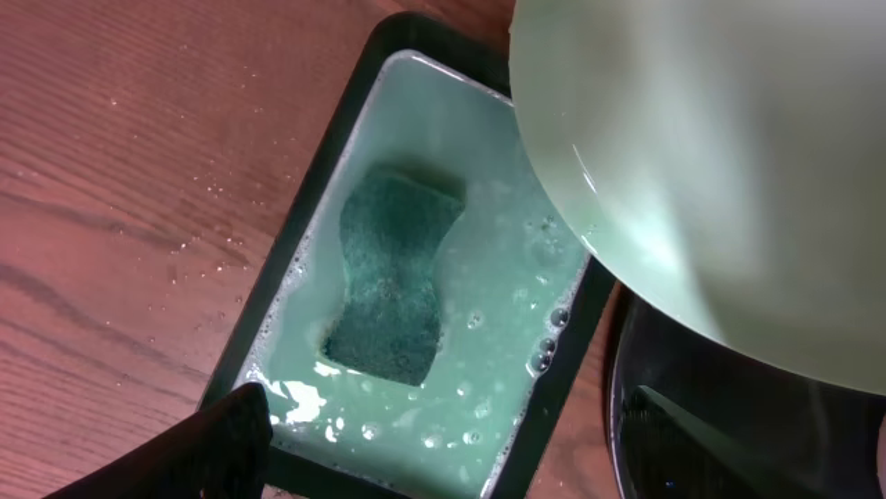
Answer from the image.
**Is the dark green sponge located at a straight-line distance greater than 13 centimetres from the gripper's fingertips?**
Yes

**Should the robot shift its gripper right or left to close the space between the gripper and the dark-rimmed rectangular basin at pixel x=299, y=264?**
Left

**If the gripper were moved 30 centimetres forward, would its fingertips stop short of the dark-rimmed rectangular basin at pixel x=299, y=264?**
No

